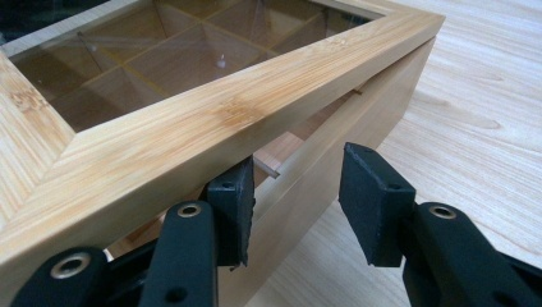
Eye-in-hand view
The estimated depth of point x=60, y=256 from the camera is 56 mm.
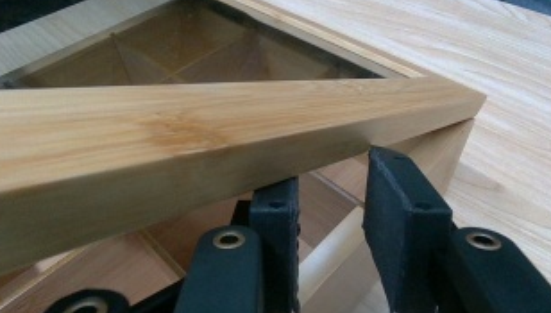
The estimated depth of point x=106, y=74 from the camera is 271 mm.
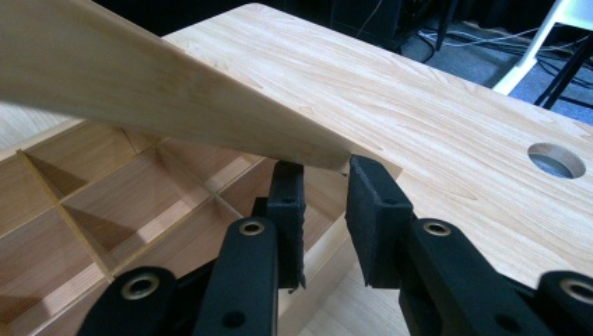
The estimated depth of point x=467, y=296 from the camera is 51 mm.
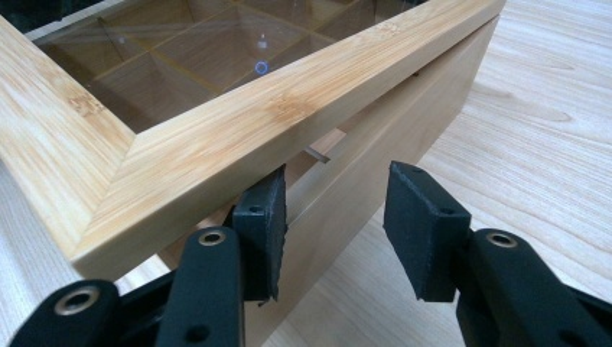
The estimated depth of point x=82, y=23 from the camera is 213 mm.
